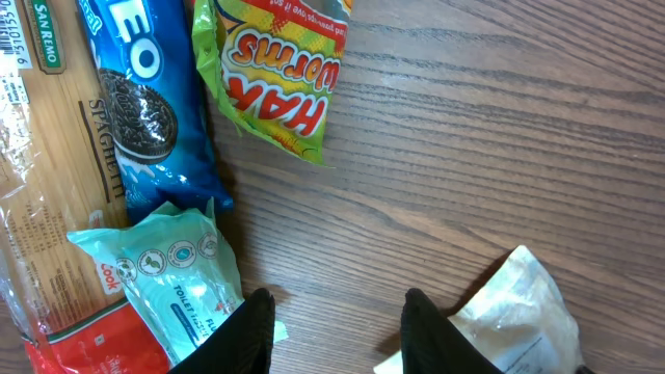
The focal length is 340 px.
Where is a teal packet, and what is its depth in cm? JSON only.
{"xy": [171, 256], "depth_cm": 17.4}
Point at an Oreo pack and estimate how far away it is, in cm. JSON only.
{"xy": [137, 29], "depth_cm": 15.1}
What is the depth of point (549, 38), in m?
0.20
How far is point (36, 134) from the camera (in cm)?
15.7
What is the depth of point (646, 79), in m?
0.21
